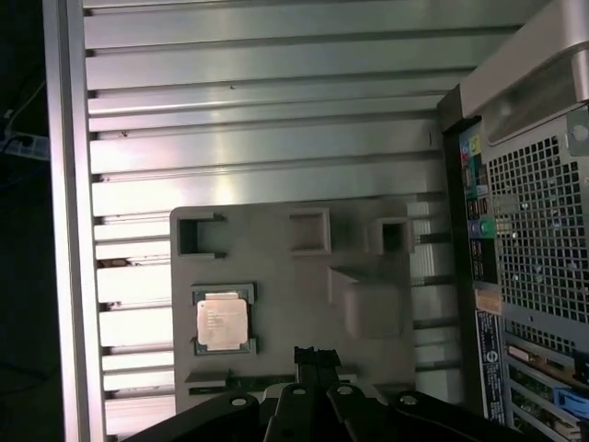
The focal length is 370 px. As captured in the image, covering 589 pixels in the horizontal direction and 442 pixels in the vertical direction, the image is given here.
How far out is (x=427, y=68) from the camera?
34.8 centimetres

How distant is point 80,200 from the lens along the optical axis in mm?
334

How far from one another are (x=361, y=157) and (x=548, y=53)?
0.553 ft

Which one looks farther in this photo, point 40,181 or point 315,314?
point 40,181

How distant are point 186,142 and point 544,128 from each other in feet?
0.923

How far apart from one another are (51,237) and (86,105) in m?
0.979

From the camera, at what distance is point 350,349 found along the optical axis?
0.331m

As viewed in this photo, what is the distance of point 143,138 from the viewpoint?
0.338m

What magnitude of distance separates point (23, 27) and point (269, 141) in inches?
51.39

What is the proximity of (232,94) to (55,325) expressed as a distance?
112.8 cm

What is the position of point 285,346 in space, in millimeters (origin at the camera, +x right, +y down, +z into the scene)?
(-8, 109, 329)

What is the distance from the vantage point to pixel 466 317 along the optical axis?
0.324m

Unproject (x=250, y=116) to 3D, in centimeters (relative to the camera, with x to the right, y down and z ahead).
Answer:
(-4.1, -10.2, 34.2)

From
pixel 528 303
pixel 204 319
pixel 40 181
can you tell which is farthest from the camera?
pixel 40 181

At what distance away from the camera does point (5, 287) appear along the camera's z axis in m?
1.118

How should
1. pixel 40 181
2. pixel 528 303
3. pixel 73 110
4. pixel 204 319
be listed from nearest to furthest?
pixel 528 303
pixel 204 319
pixel 73 110
pixel 40 181

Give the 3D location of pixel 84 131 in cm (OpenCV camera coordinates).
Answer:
(-19.7, -8.8, 33.7)

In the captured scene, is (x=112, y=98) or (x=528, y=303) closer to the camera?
(x=528, y=303)

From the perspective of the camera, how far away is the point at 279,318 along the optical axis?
0.329 m

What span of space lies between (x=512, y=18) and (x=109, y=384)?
0.515 m

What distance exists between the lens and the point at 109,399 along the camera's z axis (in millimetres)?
330

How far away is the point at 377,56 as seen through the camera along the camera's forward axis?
1.139 feet

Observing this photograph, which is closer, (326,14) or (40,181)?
(326,14)
